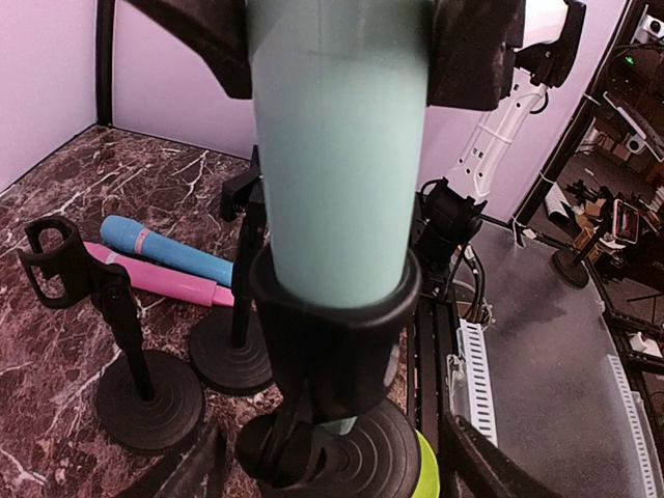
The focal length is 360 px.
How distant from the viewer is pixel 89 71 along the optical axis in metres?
0.600

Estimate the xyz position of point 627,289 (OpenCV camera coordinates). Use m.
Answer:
(2.678, 0.348, 2.333)

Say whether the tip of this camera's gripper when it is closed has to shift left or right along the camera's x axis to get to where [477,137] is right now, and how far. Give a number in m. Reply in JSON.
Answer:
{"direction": "right", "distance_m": 0.203}

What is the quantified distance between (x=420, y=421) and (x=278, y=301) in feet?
1.193

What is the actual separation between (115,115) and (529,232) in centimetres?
104.7

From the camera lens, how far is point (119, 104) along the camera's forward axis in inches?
27.65

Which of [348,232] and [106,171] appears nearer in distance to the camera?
[348,232]

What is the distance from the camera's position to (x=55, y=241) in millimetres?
411

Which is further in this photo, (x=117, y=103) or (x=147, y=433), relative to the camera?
(x=117, y=103)

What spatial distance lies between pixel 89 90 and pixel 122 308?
0.706 meters

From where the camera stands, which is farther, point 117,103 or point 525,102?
point 117,103

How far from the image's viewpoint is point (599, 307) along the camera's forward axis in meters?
0.628

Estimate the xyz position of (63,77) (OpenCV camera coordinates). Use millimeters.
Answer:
(-525, -350, 527)

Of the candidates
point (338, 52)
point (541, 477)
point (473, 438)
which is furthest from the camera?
point (541, 477)

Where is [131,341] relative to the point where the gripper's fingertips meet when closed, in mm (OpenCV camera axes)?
(-141, 12, 133)

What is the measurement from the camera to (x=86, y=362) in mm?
314

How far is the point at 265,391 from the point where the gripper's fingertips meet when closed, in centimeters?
28.6

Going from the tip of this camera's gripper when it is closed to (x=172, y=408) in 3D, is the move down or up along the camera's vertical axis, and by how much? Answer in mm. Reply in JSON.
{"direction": "down", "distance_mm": 97}

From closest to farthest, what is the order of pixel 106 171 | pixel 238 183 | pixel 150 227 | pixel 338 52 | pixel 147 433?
pixel 338 52 → pixel 238 183 → pixel 147 433 → pixel 150 227 → pixel 106 171

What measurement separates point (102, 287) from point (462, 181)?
0.443m

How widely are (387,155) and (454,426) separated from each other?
0.069 m

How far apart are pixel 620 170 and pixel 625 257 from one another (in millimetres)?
2454

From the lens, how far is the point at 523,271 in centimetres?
64.2

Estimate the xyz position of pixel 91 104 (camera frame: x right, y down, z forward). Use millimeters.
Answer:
(-534, -337, 653)

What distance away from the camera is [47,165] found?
1.698ft

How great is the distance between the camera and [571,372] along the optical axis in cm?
47.2

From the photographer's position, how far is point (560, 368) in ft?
1.551
